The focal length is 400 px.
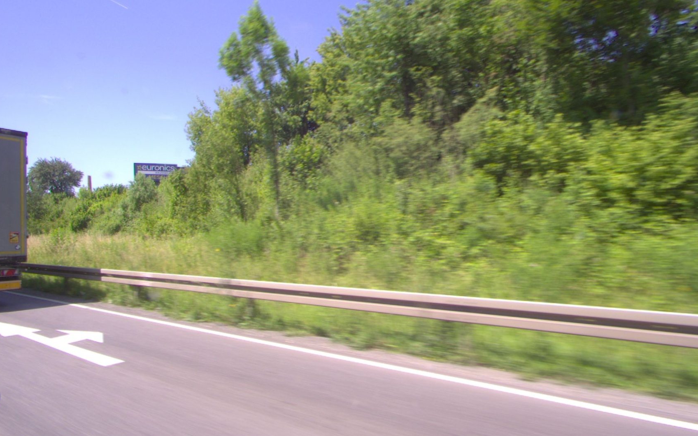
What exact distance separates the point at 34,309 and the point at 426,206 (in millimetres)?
10392

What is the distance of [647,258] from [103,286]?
532 inches

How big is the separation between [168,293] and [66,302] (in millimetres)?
2244

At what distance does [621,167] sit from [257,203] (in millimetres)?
20205

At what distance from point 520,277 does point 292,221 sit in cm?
809

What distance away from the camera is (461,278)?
8.00 m

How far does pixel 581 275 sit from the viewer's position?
827 cm

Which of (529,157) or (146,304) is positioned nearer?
(146,304)

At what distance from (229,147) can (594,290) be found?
21.6m

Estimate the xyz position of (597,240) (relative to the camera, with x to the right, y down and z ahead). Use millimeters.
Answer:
(5240, 456, 8389)

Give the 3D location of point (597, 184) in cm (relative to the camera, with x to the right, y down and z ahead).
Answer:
(660, -86, 1062)

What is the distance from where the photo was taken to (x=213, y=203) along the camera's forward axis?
101 feet

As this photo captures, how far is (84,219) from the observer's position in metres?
48.9

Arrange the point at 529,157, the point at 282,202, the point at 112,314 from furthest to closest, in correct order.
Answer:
the point at 282,202 → the point at 529,157 → the point at 112,314

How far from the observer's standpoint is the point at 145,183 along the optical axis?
42.8m

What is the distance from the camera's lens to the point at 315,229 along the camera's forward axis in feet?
45.9

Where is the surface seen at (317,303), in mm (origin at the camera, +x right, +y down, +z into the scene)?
(-482, 1271, 6202)

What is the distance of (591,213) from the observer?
10269 millimetres

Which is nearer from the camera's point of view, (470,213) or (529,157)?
(470,213)

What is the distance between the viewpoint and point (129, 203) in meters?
43.7

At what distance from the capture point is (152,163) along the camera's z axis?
73852 millimetres

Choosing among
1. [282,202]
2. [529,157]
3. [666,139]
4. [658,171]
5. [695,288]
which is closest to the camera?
[695,288]

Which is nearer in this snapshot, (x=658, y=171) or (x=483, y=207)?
(x=658, y=171)
